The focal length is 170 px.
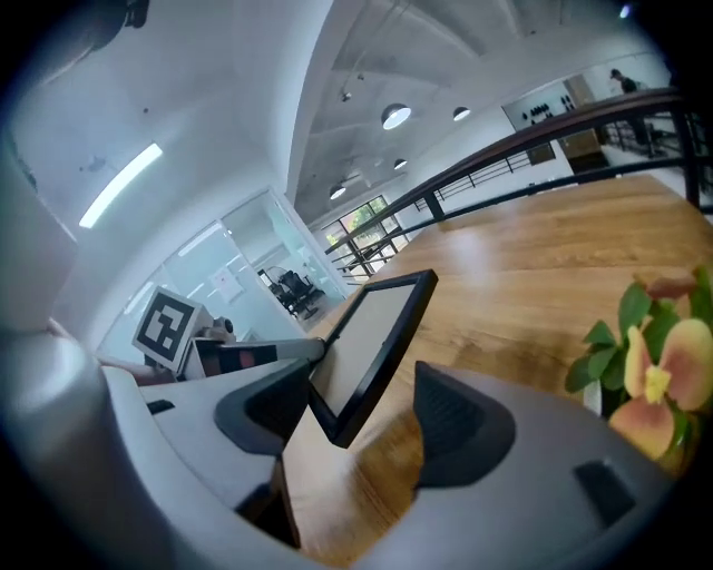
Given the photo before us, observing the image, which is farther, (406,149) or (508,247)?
(406,149)

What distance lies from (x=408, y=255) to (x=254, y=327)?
8.029ft

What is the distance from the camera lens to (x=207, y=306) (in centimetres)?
190.2

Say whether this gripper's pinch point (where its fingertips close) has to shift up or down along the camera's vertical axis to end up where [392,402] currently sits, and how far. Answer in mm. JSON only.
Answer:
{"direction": "down", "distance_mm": 105}

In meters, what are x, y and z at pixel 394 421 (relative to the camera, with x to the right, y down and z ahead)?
(0.043, 0.168, 0.164)

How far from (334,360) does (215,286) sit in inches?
106.45

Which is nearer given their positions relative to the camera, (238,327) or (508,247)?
(508,247)

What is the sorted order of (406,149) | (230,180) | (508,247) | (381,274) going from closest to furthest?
(508,247)
(381,274)
(230,180)
(406,149)

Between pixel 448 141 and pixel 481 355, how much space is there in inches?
240.55

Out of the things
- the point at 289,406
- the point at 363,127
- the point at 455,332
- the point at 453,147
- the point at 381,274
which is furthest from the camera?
the point at 453,147

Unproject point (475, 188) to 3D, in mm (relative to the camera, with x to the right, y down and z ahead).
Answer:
(3473, -2755, 4044)

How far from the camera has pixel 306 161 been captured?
342.5 centimetres

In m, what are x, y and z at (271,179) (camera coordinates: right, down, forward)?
(-1.352, -1.572, 2.204)

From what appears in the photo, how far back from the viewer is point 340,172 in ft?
14.572

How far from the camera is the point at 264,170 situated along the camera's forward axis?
2.143 m

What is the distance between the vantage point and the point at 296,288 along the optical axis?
166.24 inches

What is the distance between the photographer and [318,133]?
107.10 inches

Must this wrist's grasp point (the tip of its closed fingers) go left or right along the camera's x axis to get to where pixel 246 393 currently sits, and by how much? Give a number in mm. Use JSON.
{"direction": "left", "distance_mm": 34}

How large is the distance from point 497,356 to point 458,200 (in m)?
5.954

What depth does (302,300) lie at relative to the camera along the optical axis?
13.953 feet

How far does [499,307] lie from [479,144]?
5764 millimetres

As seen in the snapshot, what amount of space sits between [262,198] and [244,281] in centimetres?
131.7

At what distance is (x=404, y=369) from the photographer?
0.742 feet

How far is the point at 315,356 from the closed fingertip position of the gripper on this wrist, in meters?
0.067

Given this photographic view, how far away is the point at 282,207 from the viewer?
231.9cm

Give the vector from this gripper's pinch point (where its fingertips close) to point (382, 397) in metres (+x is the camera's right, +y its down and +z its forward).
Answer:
(0.040, 0.108, 0.096)
